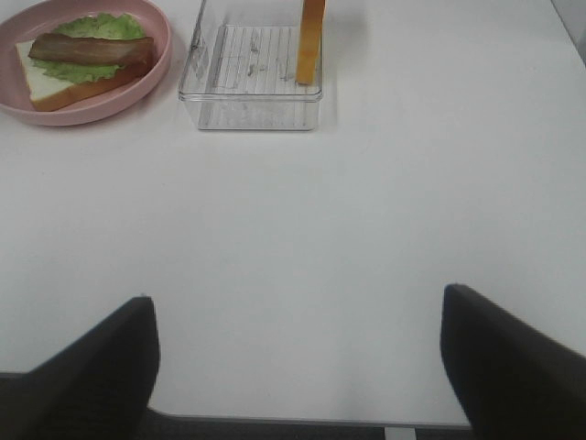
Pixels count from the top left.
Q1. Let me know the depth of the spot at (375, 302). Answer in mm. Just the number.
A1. 344

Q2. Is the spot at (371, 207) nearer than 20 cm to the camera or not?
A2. nope

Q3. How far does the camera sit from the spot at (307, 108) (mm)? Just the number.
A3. 421

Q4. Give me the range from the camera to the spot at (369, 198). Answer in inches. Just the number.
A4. 15.7

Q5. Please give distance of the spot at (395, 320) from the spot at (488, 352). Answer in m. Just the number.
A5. 0.248

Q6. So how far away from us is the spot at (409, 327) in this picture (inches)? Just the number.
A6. 13.1

